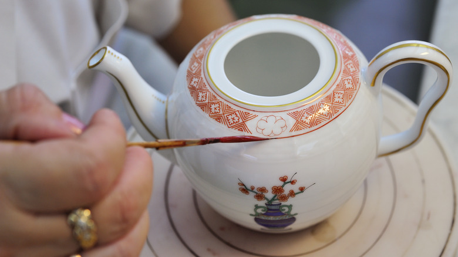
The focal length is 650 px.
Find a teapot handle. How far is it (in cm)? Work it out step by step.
Location: (427, 100)
Edges: (401, 149), (416, 40)
Apparent size = √((416 - 401)² + (149 - 40)²) = 110 px
Actual size ≈ 6.0 cm
Distance = focal length × actual size / apparent size = 650 × 6.0 / 110 = 35.5 cm
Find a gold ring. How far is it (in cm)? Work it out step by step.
Location: (83, 227)
Edges: (76, 209), (90, 247)
Apparent size = √((90 - 76)² + (247 - 209)²) = 40 px
Actual size ≈ 1.9 cm
Distance = focal length × actual size / apparent size = 650 × 1.9 / 40 = 30.9 cm
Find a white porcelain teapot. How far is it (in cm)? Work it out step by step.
Location: (276, 105)
Edges: (132, 117), (428, 114)
Apparent size = √((428 - 132)² + (117 - 114)²) = 296 px
Actual size ≈ 16.3 cm
Distance = focal length × actual size / apparent size = 650 × 16.3 / 296 = 35.8 cm
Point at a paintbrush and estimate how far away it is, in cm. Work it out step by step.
Location: (181, 142)
Edges: (0, 140), (272, 138)
Apparent size = √((272 - 0)² + (140 - 138)²) = 272 px
Actual size ≈ 13.8 cm
Distance = focal length × actual size / apparent size = 650 × 13.8 / 272 = 33.0 cm
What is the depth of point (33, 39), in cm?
47.4
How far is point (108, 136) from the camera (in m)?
0.296
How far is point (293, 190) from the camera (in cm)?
34.8
